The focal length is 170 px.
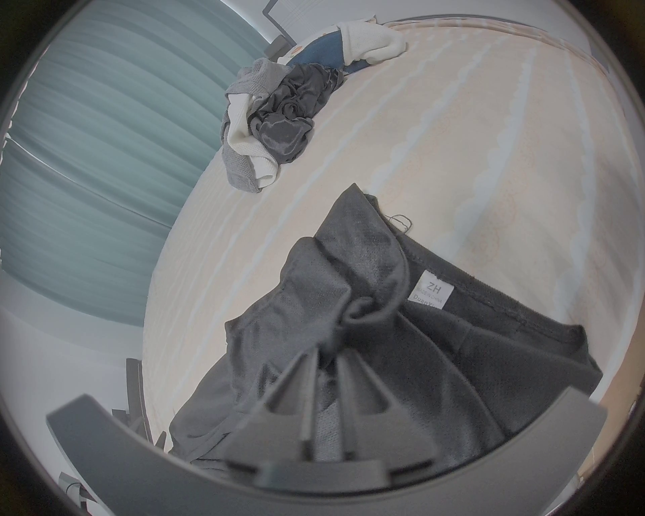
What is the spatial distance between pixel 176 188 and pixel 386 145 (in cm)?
163.2

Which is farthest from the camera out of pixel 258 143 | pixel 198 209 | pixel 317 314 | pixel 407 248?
pixel 198 209

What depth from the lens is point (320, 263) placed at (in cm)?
14.3

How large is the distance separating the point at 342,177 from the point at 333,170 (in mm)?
19

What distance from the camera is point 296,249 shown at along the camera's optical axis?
0.568 feet

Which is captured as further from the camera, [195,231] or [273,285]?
[195,231]

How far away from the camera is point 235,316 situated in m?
0.188

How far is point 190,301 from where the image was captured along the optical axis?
0.974 ft

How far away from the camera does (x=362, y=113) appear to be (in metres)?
0.181

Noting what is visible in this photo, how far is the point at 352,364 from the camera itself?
0.083 m

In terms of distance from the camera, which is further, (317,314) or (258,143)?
(258,143)

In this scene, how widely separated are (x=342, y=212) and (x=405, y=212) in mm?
56

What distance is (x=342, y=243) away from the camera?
0.147 metres

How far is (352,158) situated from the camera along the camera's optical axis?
0.535 feet

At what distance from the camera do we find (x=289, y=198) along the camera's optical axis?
0.656ft

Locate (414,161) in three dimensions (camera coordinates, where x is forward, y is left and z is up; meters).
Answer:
(0.122, -0.075, 0.079)

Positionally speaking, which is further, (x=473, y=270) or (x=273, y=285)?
(x=273, y=285)

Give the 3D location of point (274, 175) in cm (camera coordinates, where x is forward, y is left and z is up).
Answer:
(23.4, 7.0, 12.0)

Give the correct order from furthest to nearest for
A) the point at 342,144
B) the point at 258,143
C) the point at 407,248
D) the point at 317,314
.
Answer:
the point at 258,143 → the point at 342,144 → the point at 317,314 → the point at 407,248

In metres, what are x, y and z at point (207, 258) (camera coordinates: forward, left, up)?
(0.298, 0.219, 0.000)

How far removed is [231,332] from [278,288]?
8.5 centimetres

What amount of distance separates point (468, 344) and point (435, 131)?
16.5cm

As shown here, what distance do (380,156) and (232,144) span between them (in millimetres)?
199
